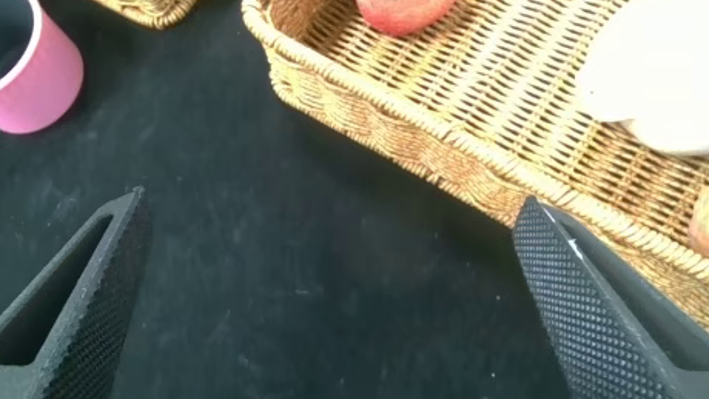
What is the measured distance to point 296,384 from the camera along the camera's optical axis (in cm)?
26.5

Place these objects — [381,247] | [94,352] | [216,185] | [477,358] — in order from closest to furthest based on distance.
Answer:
[94,352] < [477,358] < [381,247] < [216,185]

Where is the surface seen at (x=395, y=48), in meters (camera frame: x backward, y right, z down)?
(-0.322, 0.024, -0.093)

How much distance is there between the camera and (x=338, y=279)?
0.283 metres

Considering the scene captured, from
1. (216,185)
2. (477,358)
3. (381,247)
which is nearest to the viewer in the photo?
(477,358)

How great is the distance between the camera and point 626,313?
89mm

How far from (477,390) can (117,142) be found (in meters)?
0.268

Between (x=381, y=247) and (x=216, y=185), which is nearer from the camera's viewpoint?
(x=381, y=247)

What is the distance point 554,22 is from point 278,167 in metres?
0.185

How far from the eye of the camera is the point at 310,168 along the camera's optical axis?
1.005 ft

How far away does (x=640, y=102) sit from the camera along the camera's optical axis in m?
0.242

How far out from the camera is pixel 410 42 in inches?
12.69

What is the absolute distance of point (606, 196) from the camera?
282 mm

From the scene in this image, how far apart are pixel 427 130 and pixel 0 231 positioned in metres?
0.283

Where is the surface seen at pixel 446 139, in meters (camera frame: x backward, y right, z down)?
(-0.232, 0.040, -0.026)

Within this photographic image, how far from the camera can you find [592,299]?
96 millimetres

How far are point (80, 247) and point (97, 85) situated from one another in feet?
0.945

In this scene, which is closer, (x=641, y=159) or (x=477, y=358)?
(x=477, y=358)

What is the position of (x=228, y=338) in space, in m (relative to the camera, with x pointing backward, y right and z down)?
(-0.276, -0.072, 0.079)

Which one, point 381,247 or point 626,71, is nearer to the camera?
point 626,71

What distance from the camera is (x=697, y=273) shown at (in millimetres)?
205

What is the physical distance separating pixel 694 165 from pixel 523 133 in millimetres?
86

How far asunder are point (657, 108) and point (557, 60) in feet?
0.277
